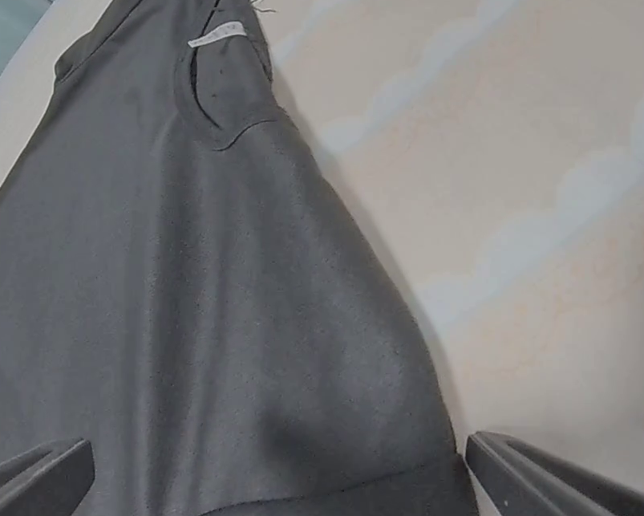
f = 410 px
camera range to point (x=485, y=82) - 13 cm
camera range to point (x=439, y=92) - 14 cm
camera range to point (x=216, y=324) - 15 cm
camera range to point (x=94, y=152) - 27 cm
camera range to point (x=191, y=457) - 13 cm
